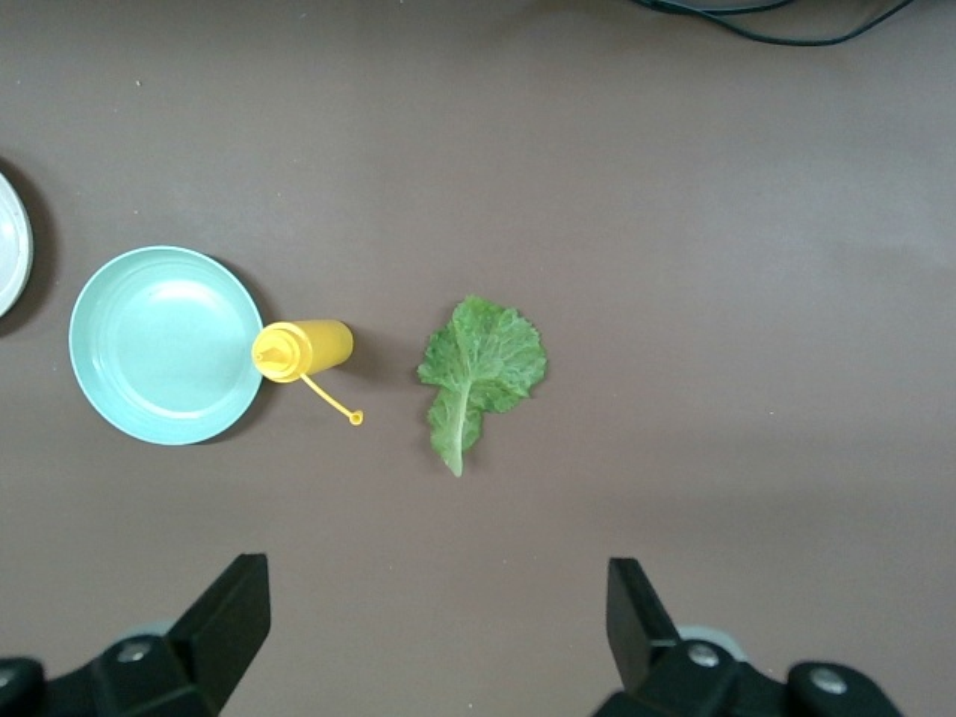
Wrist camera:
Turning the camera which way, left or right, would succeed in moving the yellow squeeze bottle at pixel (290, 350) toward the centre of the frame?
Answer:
left
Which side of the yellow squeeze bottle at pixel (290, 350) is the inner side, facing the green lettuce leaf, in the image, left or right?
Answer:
right
